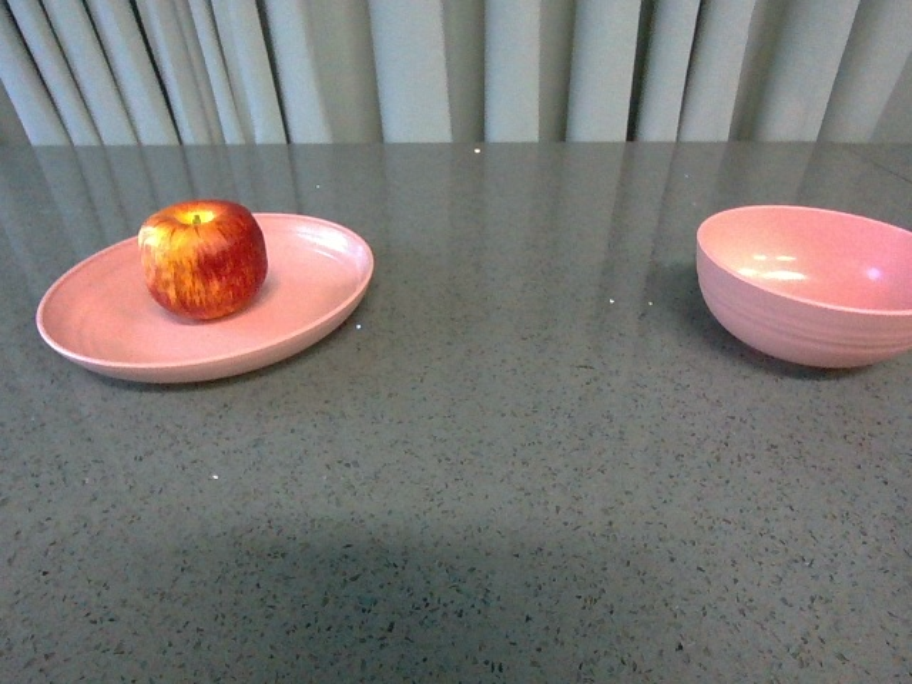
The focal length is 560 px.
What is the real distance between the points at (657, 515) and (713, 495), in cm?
2.9
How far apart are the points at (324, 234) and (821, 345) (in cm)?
32.2
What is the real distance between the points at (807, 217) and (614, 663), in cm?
31.1
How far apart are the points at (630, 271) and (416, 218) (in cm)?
19.9
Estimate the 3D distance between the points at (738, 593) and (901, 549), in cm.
7.5
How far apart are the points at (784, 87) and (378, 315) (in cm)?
61.8
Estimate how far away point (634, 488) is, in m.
0.24
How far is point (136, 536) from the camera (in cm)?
22.5
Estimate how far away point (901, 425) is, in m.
0.28
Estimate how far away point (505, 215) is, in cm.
50.5
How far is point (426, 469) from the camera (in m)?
0.25
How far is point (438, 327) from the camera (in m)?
0.35
